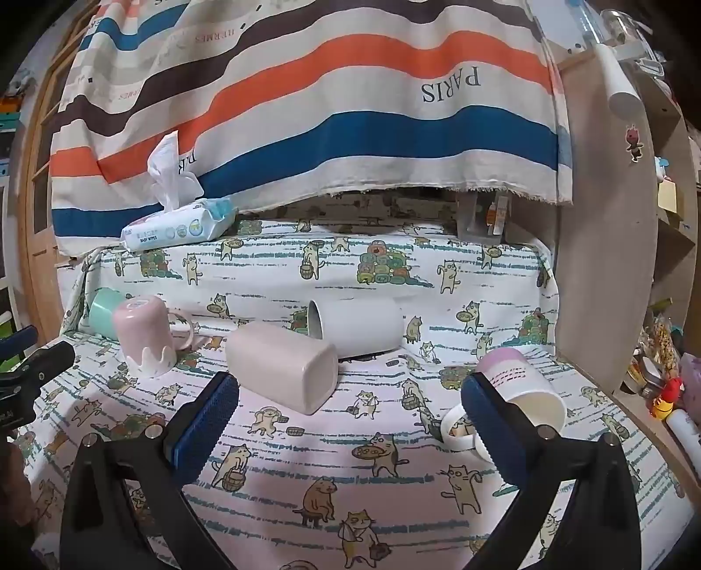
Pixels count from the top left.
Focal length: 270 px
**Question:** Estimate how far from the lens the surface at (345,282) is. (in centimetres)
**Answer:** Roughly 37.4 centimetres from the viewpoint.

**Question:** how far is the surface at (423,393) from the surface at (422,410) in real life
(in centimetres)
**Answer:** About 3.4 centimetres apart.

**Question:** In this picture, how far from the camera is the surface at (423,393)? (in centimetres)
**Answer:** Depth: 27.8 centimetres.

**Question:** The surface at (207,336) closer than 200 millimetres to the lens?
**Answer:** no

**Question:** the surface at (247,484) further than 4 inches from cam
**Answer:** yes

